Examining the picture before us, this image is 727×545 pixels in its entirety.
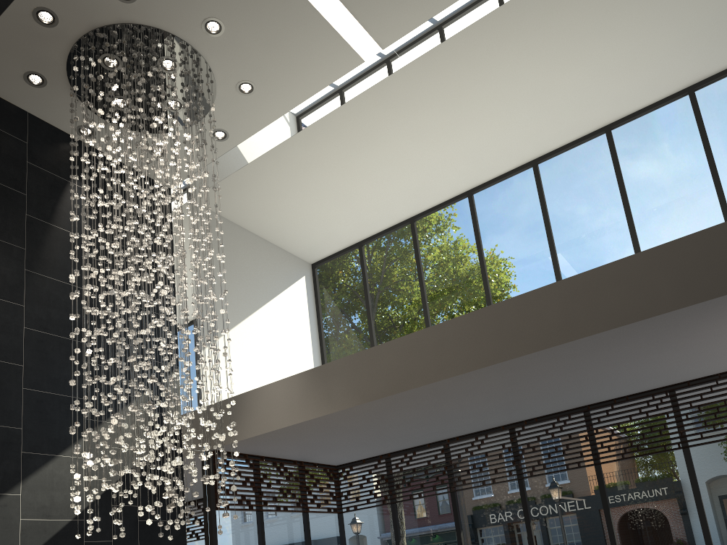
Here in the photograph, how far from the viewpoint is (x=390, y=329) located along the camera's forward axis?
8.54 m

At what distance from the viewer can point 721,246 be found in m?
4.34

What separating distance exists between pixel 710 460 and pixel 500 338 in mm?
2743

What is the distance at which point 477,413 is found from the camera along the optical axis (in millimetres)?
6412

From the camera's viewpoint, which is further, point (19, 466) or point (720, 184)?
point (720, 184)

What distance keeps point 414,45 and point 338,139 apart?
1.38 metres

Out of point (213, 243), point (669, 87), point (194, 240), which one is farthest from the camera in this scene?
point (213, 243)

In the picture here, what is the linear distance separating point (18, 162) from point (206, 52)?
79.3 inches

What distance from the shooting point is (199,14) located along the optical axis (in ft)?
19.2

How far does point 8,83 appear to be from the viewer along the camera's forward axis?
6.19 meters

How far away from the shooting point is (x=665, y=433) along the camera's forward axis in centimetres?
615

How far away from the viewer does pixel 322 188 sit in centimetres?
812

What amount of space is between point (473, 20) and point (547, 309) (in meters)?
2.83

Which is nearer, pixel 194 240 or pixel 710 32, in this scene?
pixel 194 240

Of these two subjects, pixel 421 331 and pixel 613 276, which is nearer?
pixel 613 276

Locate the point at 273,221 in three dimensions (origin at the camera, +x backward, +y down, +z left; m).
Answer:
(-8.62, -0.64, 1.19)

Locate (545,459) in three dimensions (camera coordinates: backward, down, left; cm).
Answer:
(-665, 203, -202)

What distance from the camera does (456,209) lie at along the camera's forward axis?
857 cm

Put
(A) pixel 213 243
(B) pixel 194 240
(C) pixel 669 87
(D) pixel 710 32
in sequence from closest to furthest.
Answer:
(B) pixel 194 240, (D) pixel 710 32, (C) pixel 669 87, (A) pixel 213 243

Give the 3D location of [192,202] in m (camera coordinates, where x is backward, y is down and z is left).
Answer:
(-5.52, -0.56, 1.43)

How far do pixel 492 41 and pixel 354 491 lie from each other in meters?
5.38

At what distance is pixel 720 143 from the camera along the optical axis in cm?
693

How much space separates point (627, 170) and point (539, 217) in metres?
1.05
